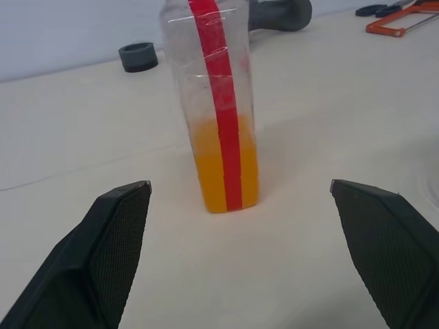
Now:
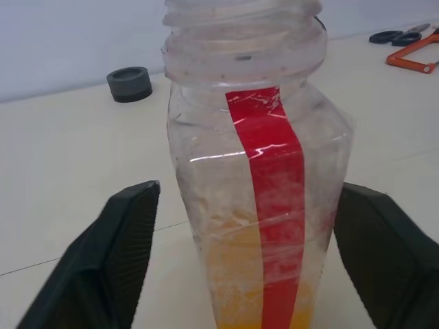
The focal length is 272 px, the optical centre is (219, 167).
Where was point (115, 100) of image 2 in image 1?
[126, 70]
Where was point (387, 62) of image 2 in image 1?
[365, 31]
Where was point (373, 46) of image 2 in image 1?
[358, 19]
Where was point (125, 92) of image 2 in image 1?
[134, 63]
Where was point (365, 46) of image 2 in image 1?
[350, 19]
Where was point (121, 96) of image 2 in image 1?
[130, 67]
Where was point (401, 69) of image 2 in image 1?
[377, 35]
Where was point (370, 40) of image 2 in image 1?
[356, 14]
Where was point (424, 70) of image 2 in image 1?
[395, 34]
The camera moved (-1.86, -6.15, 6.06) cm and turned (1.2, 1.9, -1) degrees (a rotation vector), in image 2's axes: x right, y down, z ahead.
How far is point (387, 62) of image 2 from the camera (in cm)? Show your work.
Same point in image 1: (365, 31)
Lens distortion: too large to triangulate
Depth ≈ 42.5 cm
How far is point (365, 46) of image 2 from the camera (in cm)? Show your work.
Same point in image 1: (350, 19)
Lens distortion: too large to triangulate
Depth ≈ 49.9 cm
